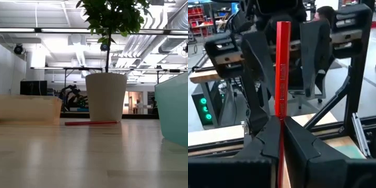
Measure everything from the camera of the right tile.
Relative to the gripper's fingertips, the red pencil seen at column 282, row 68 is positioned 0.002 metres to the left, 0.037 metres up and 0.000 metres back.
